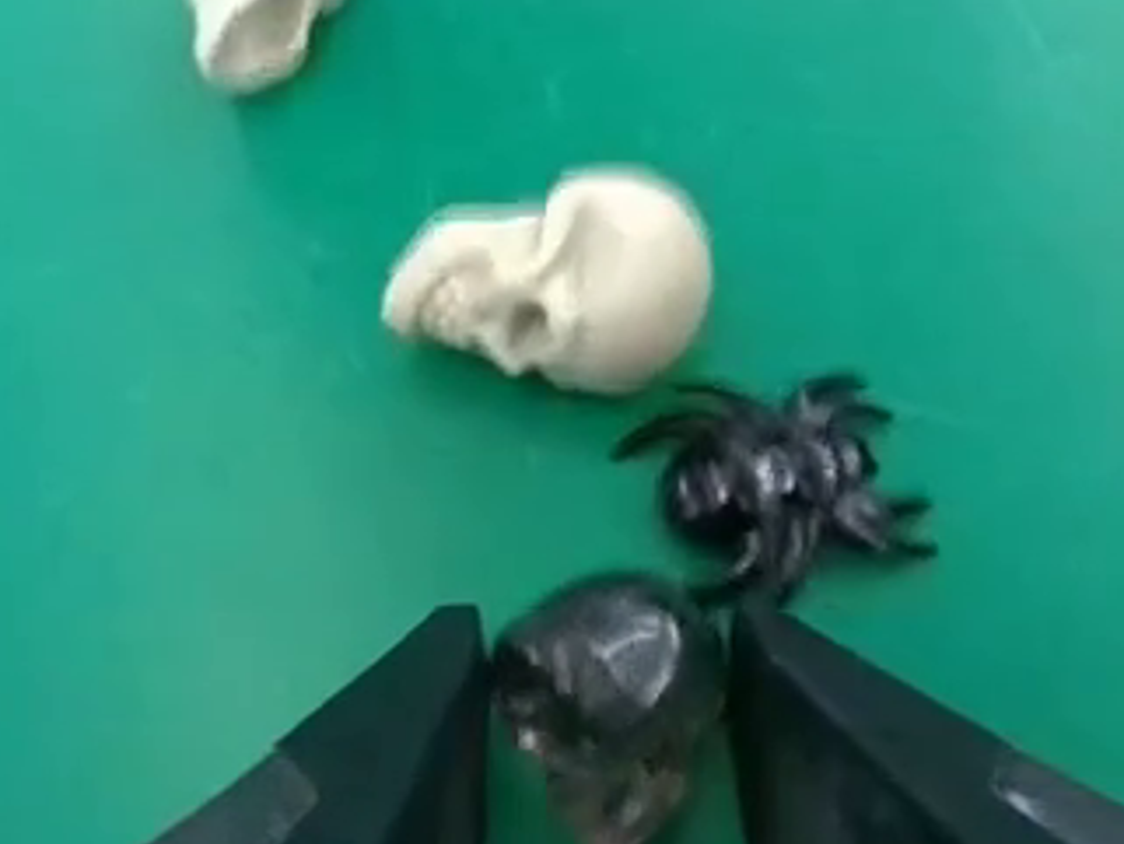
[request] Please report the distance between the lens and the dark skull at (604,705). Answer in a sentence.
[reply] The distance from the camera to the dark skull at (604,705) is 9.6 cm.
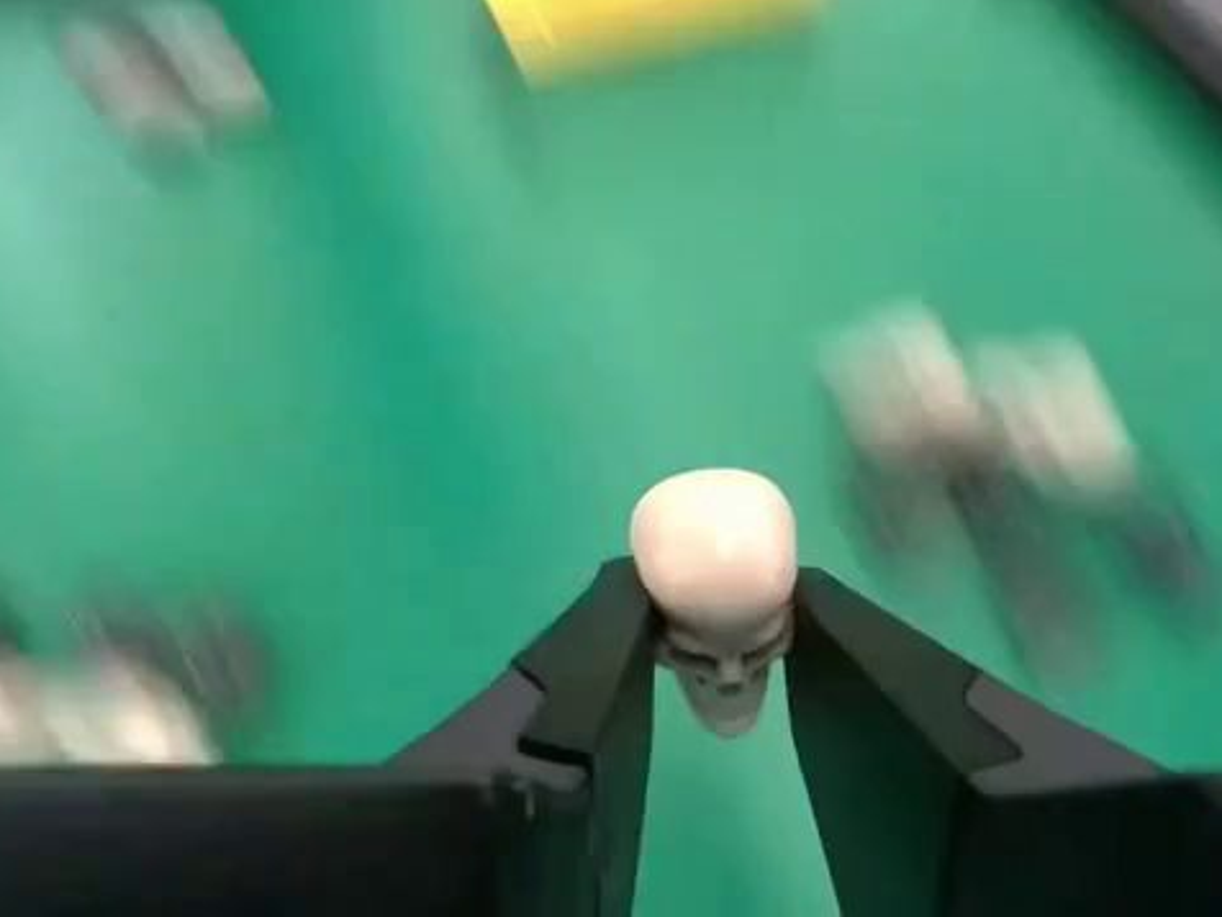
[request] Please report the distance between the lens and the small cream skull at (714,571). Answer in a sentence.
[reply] The distance from the camera to the small cream skull at (714,571) is 9.1 cm.
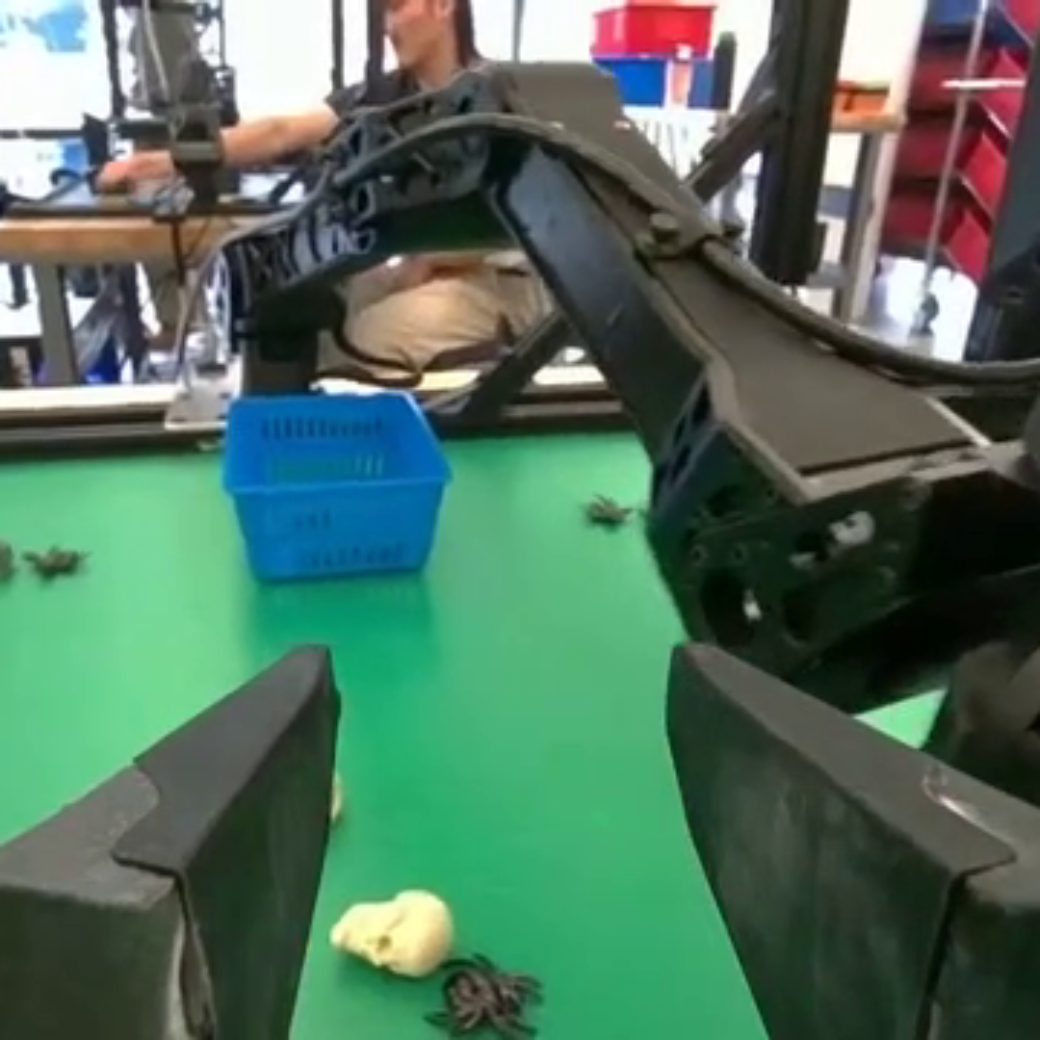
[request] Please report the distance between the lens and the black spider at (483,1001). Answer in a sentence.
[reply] The distance from the camera to the black spider at (483,1001) is 26.0 cm.
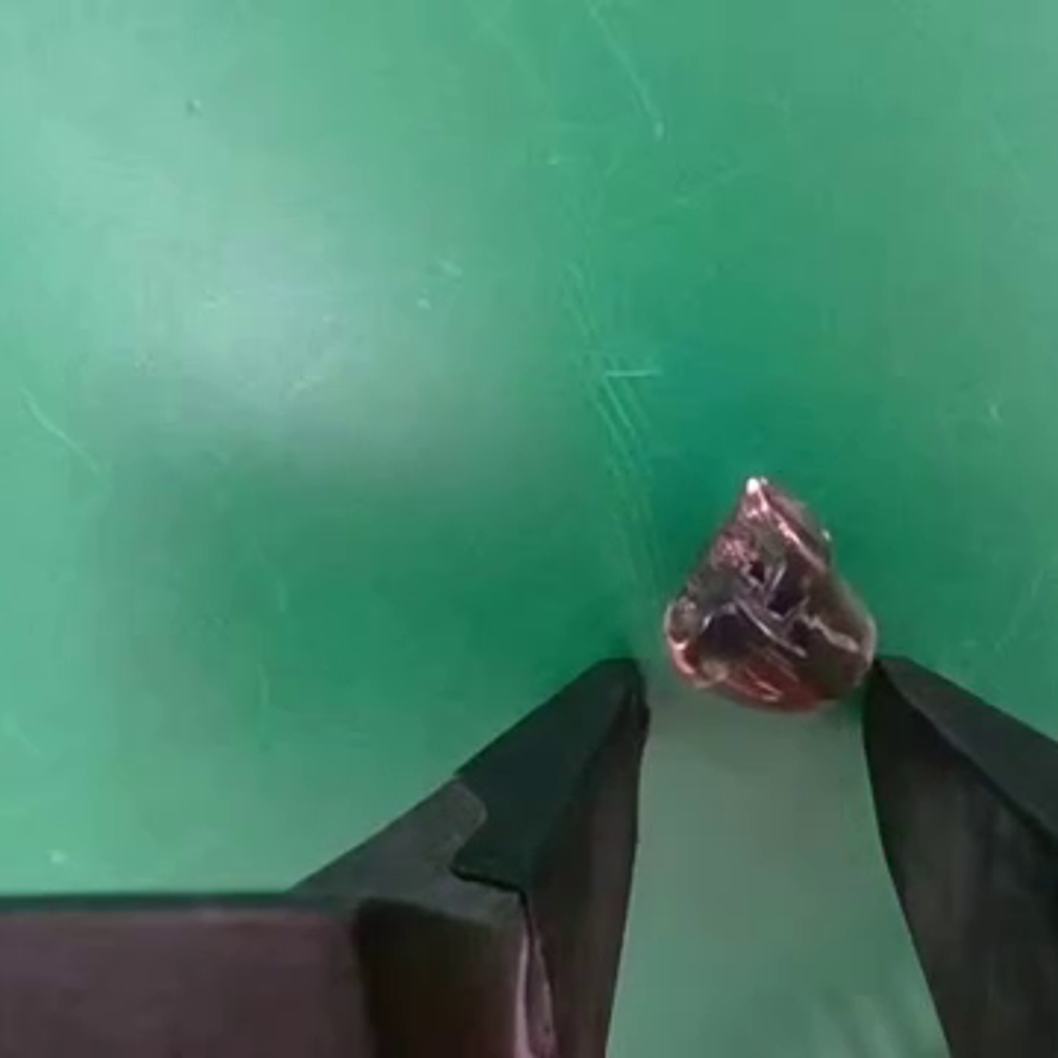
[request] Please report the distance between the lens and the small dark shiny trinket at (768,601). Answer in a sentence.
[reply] The distance from the camera to the small dark shiny trinket at (768,601) is 9.8 cm.
